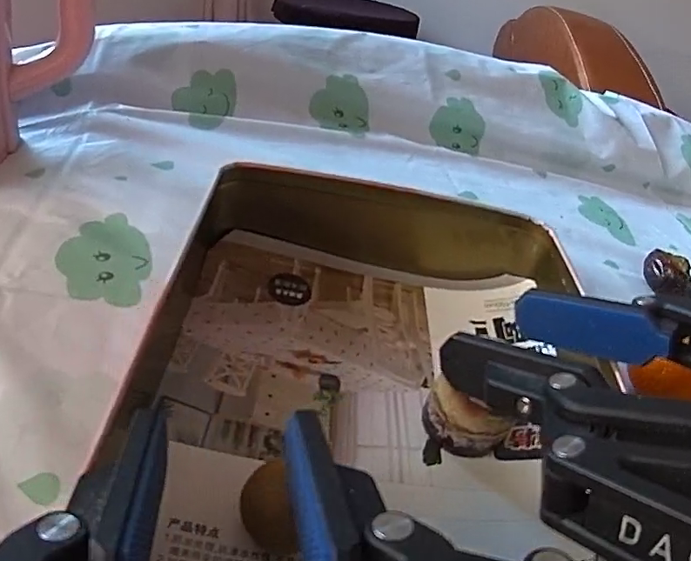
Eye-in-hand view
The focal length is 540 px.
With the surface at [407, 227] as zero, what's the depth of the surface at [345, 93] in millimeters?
approximately 138 millimetres

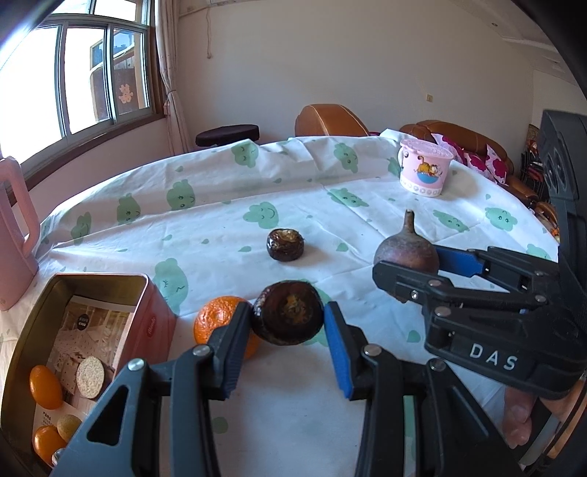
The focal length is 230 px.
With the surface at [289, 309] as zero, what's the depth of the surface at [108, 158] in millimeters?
approximately 936 millimetres

